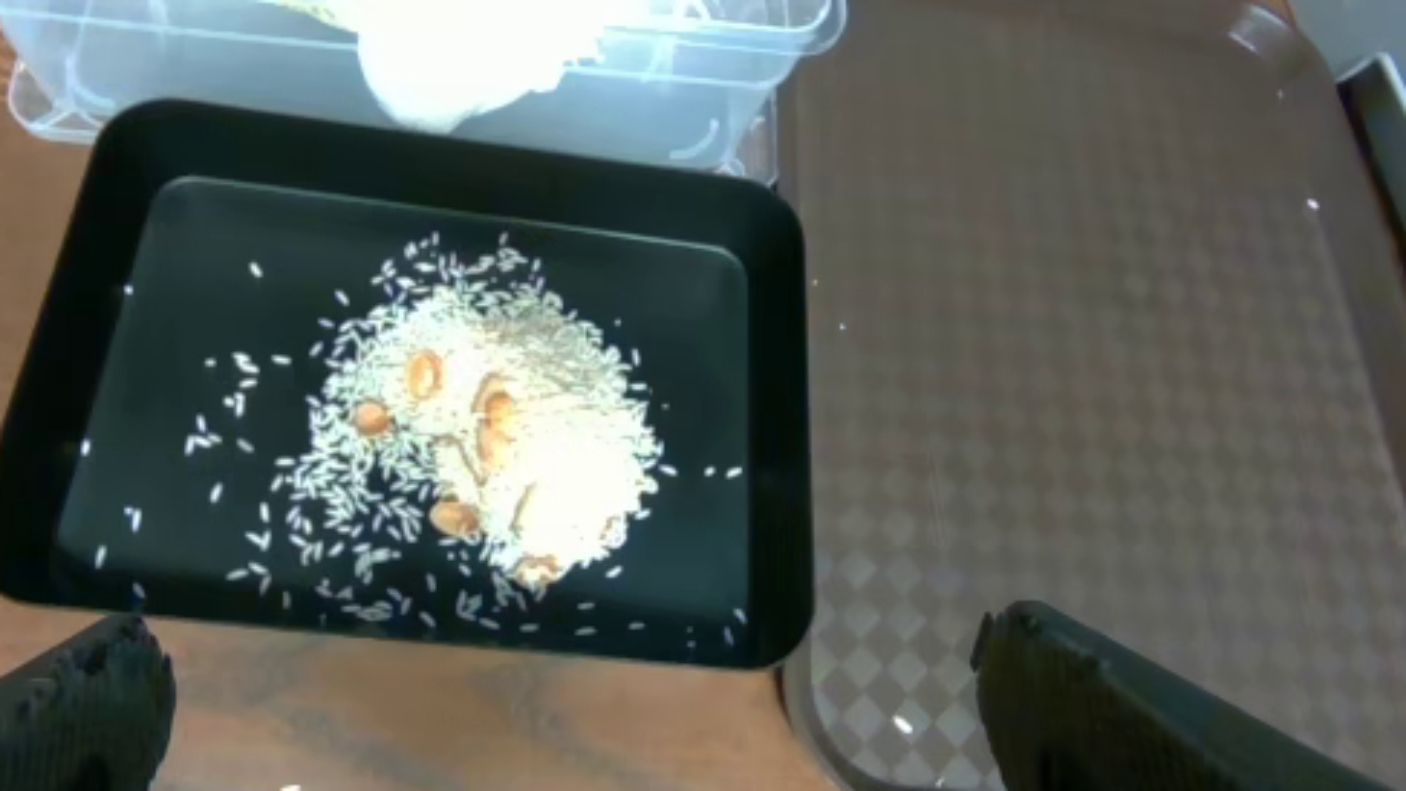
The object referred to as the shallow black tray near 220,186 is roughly 28 cm long.
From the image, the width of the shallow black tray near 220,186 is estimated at 19 cm.
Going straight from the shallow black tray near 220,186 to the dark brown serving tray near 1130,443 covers 39 cm.
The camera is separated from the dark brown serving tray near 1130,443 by 39 cm.
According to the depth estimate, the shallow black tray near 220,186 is 38 cm from the camera.
